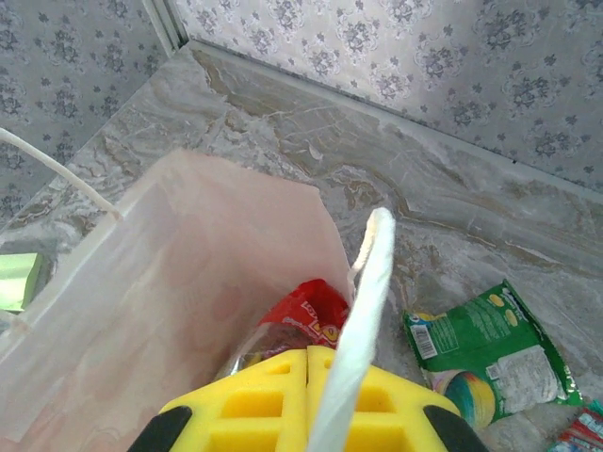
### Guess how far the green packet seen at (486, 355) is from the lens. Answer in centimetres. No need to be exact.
Looks like 37 centimetres.

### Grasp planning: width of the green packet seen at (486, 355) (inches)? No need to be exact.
5 inches, roughly.

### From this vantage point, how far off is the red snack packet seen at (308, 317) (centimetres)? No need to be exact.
23 centimetres, roughly.

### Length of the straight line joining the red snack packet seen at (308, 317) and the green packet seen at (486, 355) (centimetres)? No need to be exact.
~24 centimetres

